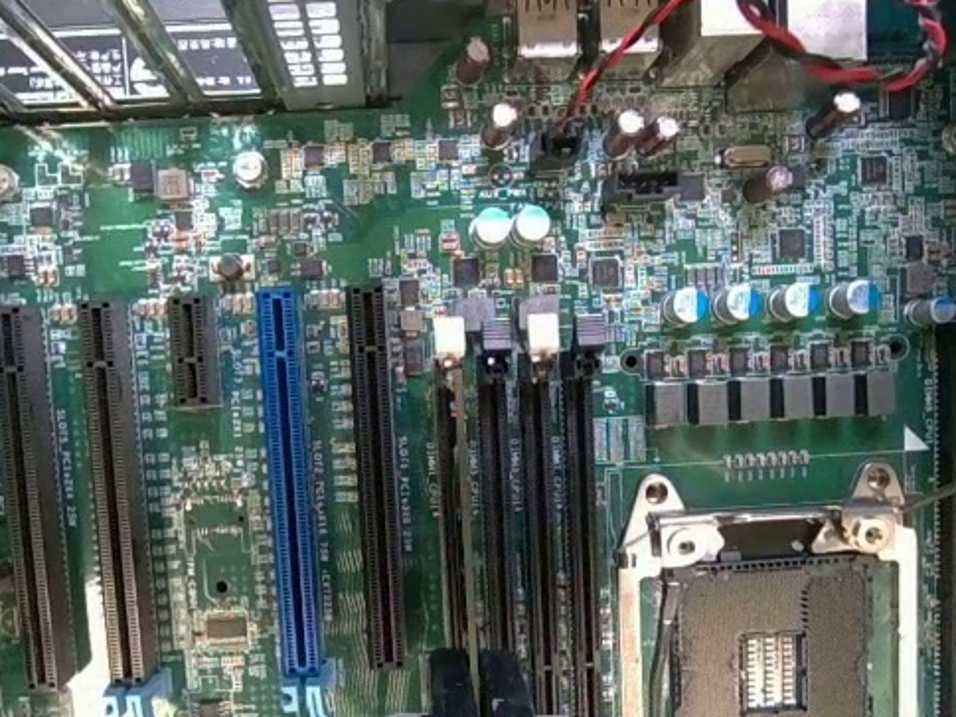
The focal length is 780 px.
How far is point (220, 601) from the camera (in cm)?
19.2
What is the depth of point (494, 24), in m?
0.177
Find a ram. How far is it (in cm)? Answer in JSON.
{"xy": [467, 567], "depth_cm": 19.0}
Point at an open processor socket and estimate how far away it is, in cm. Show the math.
Pixel: (771, 648)
Opposite edges: (619, 650), (917, 635)
Size in pixels = sqrt((917 - 619)^2 + (650 - 635)^2) = 298 px
Real size ≈ 7.7 cm
Depth = focal length * real size / size in pixels = 780 * 7.7 / 298 = 20.2 cm
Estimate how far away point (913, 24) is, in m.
0.182
